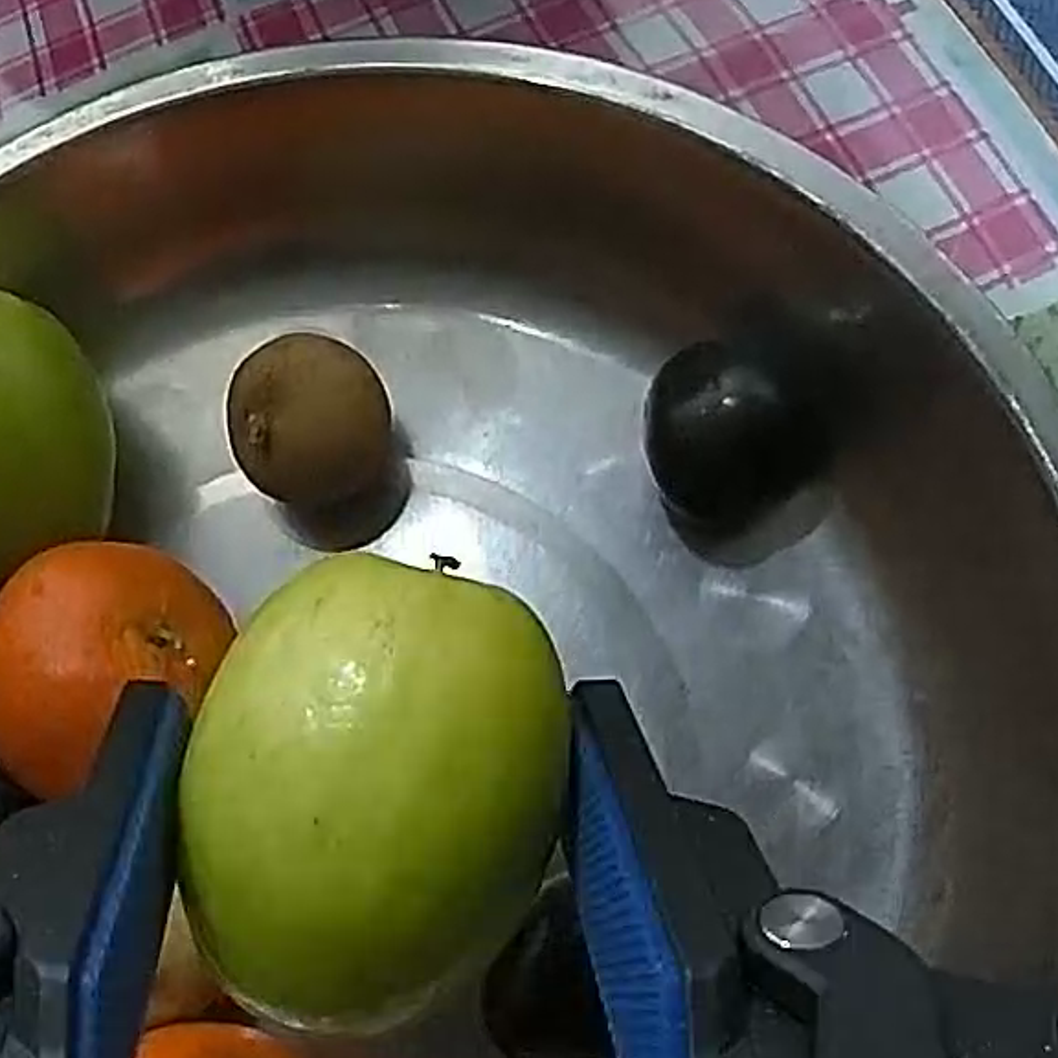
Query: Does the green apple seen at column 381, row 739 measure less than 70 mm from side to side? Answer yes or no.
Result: Yes
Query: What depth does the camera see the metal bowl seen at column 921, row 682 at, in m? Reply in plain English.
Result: From where the picture was taken, the metal bowl seen at column 921, row 682 is about 0.146 m away.
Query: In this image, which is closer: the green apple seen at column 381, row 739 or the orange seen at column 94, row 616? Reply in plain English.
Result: Between the green apple seen at column 381, row 739 and the orange seen at column 94, row 616, the lens is nearest to the green apple.
